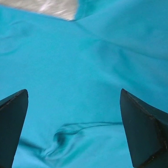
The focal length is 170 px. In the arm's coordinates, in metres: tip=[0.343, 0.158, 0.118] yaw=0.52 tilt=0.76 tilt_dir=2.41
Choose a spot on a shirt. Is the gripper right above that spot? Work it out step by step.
Shirt: pixel (67, 56)
Spot straight below the gripper: (97, 73)
Offset right in the image ≈ -0.045 m
Offset up in the image ≈ 0.024 m
Image right, in the arm's axes = (cos(yaw), sin(yaw)) = (cos(0.52), sin(0.52)) = (0.868, 0.497)
Image up, in the arm's axes = (-sin(yaw), cos(yaw)) = (-0.497, 0.868)
Move = offset right × image right + offset up × image up = -0.045 × (0.868, 0.497) + 0.024 × (-0.497, 0.868) = (-0.051, -0.002) m
New position = tip + move = (0.343, 0.158) + (-0.051, -0.002) = (0.292, 0.156) m
Distance to move = √((-0.051)² + (-0.002)²) = 0.051 m
Lined up (within 0.02 m)? 0.051 ≥ 0.02, so no
